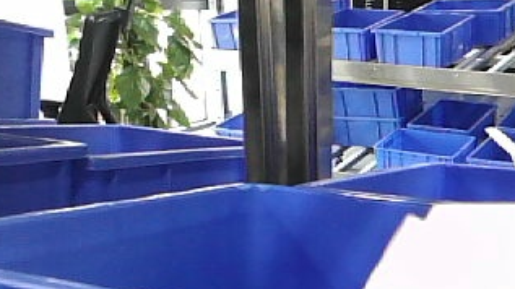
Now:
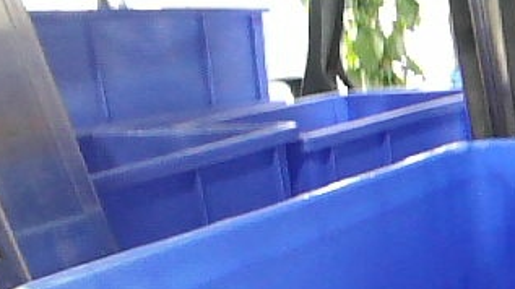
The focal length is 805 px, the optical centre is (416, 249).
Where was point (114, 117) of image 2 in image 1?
out of view
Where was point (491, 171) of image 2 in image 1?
[267, 209]
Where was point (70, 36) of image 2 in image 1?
out of view
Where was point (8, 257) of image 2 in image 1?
out of view
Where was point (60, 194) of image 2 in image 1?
out of view
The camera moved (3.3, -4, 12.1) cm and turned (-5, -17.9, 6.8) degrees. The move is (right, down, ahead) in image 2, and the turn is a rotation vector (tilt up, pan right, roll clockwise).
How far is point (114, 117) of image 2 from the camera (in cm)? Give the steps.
In image 1: out of view, so can't triangulate
Depth by eye ≈ 115.7 cm
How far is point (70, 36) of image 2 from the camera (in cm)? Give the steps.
In image 1: out of view, so can't triangulate
Depth by eye ≈ 110.2 cm
